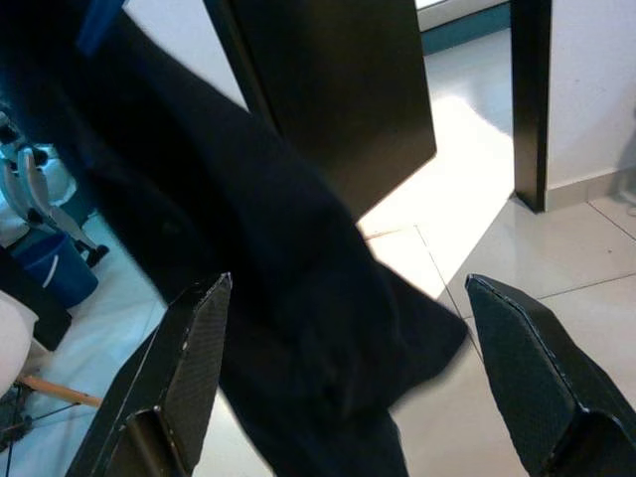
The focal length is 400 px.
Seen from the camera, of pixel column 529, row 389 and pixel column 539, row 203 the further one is pixel column 539, row 203.
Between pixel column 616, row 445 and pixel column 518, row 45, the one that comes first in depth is pixel column 616, row 445.
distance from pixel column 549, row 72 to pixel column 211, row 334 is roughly 121 centimeters
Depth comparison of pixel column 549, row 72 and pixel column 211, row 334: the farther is pixel column 549, row 72.
